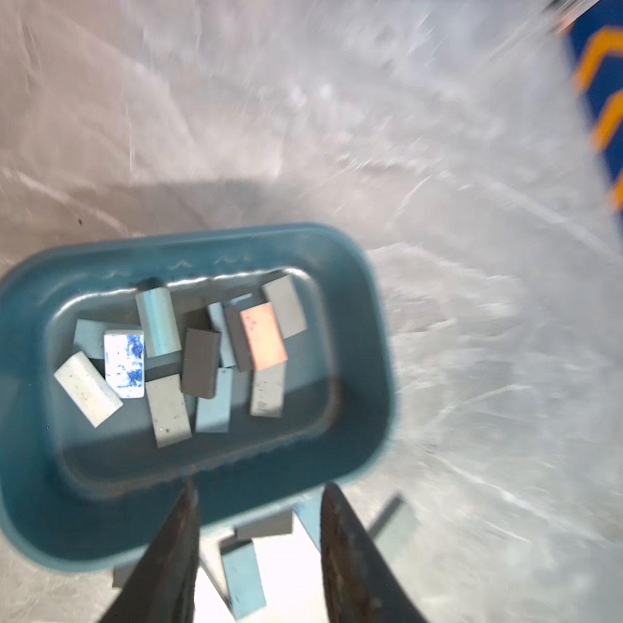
Operator: how far r the fingers from the storage box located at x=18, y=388
Round it. Answer in a sentence.
Robot: Distance is 18 cm.
